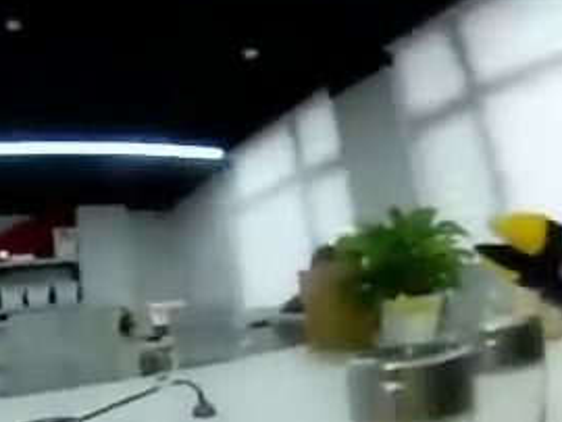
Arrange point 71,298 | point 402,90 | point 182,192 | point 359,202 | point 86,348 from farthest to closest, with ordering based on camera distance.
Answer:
point 182,192
point 71,298
point 359,202
point 402,90
point 86,348

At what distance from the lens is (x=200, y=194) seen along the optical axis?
5.512m

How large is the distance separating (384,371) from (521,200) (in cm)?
264.9

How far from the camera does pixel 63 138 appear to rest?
11.989 ft

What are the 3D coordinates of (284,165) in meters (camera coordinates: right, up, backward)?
(0.035, 0.446, -4.207)

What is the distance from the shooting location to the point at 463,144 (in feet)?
8.866

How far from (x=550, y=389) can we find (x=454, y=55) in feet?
9.039

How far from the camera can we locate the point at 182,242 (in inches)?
233.94

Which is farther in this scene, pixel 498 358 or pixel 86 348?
pixel 86 348

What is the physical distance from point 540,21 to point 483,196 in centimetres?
122.7

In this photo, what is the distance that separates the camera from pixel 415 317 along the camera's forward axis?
3.119 feet

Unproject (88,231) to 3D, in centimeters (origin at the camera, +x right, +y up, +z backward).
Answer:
(-242.8, -20.4, -512.8)

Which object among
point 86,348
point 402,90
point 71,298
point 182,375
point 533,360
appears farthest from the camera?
point 71,298

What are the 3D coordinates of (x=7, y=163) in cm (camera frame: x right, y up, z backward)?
(-291.6, 65.3, -404.0)

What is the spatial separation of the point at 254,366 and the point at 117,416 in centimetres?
52.1

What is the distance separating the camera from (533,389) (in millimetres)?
189

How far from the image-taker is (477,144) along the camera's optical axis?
2616 millimetres

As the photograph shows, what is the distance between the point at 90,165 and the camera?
15.692 ft

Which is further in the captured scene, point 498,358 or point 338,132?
point 338,132

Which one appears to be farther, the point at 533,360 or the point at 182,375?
the point at 182,375

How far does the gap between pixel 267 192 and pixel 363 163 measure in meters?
1.284

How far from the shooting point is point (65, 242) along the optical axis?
4.876m

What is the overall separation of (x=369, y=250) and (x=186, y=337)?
6.603 feet
